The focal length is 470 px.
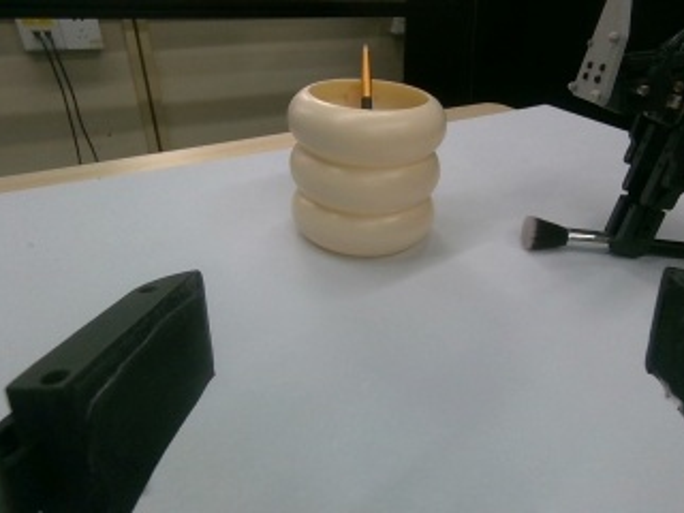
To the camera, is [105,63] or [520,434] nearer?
[520,434]

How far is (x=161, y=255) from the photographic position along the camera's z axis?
31.4 centimetres

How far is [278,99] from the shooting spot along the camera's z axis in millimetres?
1643

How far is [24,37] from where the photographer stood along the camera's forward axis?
3.826 feet

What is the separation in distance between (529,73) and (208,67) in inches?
37.81

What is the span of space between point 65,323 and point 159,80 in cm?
133.1

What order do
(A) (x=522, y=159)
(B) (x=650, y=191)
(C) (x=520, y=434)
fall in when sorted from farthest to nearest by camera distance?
(A) (x=522, y=159) > (B) (x=650, y=191) > (C) (x=520, y=434)

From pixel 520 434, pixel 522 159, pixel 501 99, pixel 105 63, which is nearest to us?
pixel 520 434

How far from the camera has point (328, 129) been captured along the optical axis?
0.268m

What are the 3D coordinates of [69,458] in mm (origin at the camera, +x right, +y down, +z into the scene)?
(-33, 25, 59)

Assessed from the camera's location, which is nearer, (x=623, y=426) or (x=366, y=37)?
(x=623, y=426)

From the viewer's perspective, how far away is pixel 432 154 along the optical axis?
0.298 metres

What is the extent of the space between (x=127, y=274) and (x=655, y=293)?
0.337m

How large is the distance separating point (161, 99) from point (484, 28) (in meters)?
1.001

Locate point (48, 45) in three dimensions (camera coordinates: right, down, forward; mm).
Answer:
(-716, -516, 1196)

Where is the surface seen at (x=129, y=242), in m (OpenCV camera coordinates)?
(-0.143, -0.009, 0.326)

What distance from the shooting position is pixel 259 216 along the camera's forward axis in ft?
1.183

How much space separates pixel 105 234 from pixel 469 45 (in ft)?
4.562

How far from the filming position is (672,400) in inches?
8.42

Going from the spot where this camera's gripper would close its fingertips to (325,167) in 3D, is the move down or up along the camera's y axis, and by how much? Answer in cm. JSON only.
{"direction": "up", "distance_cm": 6.1}

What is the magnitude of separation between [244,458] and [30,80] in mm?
1379

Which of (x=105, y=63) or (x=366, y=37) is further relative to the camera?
(x=366, y=37)

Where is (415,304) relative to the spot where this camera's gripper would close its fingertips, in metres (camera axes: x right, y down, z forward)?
(0.025, 0.021, 0.162)

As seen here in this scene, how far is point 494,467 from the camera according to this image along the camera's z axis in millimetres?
186

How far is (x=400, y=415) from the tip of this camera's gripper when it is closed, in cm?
11.5

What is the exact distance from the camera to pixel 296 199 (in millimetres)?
322

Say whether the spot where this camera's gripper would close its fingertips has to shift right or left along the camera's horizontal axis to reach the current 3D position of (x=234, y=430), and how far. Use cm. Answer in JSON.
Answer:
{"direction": "left", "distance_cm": 6.5}
